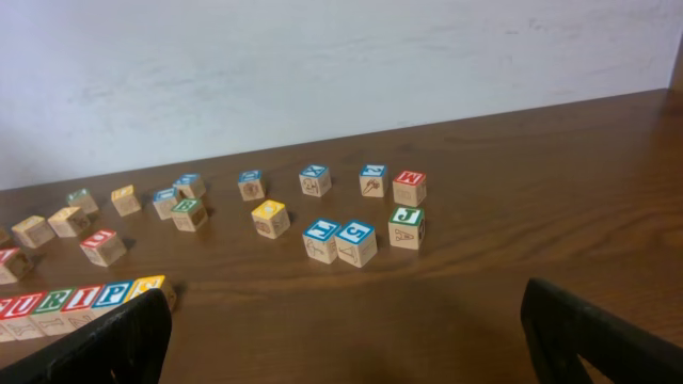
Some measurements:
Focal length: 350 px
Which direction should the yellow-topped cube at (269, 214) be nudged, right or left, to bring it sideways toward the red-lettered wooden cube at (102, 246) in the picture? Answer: left
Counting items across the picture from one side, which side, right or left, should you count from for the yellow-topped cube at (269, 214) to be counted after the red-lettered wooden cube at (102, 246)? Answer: left
